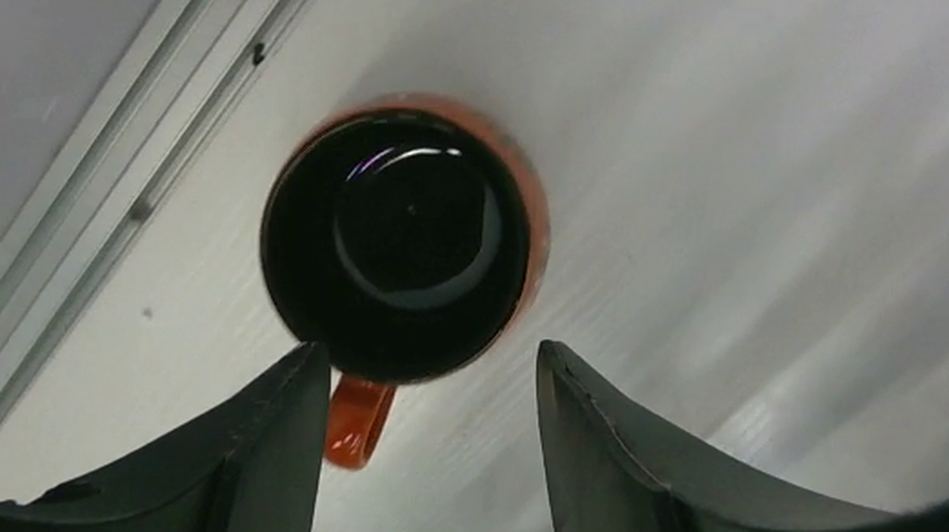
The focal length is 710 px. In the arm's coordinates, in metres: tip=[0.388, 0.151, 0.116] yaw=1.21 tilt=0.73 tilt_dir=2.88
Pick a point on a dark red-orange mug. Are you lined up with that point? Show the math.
Dark red-orange mug: pixel (406, 236)
Going straight down, the gripper lands at: (457, 292)
Offset right in the image ~ -0.016 m
Offset up in the image ~ 0.017 m
Image right, in the arm's axes = (cos(yaw), sin(yaw)) = (cos(1.21), sin(1.21)) = (0.353, 0.936)
Image up, in the arm's axes = (-sin(yaw), cos(yaw)) = (-0.936, 0.353)
Move = offset right * image right + offset up * image up = -0.016 * (0.353, 0.936) + 0.017 * (-0.936, 0.353) = (-0.022, -0.009) m
Target = tip + move = (0.388, 0.151) + (-0.022, -0.009) = (0.366, 0.142) m
Distance to move = sqrt((-0.022)**2 + (-0.009)**2) = 0.024 m
Lined up (within 0.02 m)? 0.024 >= 0.02, so no
